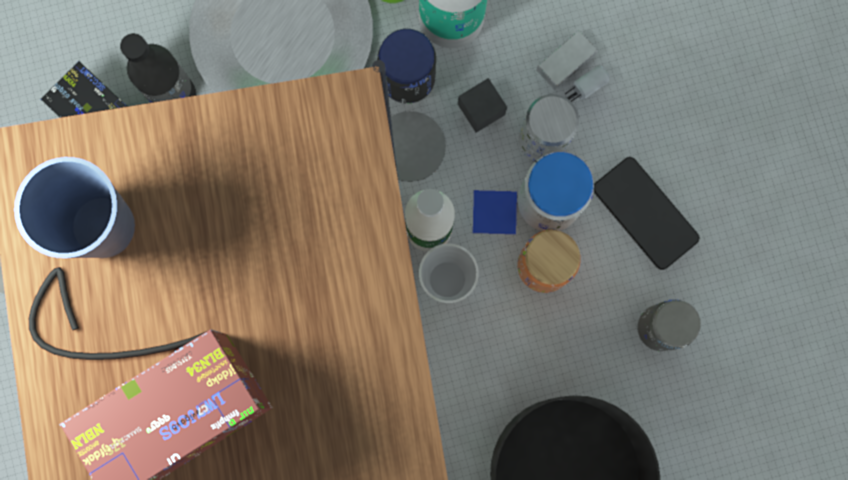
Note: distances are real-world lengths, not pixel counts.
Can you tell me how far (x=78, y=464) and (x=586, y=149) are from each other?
884 millimetres

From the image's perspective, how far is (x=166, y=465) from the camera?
33.28 inches

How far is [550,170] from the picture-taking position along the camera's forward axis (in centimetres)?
145.9

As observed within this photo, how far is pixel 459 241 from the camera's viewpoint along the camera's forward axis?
5.205ft

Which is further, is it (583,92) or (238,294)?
(583,92)

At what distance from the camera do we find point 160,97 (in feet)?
4.929

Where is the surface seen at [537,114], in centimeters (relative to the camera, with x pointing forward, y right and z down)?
(148.4, 14.0, -15.5)

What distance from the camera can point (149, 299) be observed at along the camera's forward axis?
36.83 inches

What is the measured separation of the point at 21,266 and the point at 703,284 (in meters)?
0.936

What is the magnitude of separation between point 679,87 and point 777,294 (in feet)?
0.995

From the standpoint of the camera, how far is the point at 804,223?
5.218 ft

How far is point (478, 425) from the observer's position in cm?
155.7

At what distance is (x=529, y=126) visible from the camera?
1.483 m

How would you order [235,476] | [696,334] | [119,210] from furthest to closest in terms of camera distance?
[696,334] → [235,476] → [119,210]

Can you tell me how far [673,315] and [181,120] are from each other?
0.736 m

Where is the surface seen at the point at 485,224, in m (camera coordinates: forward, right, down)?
(1.586, 0.081, -0.020)

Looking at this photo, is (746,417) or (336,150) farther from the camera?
(746,417)
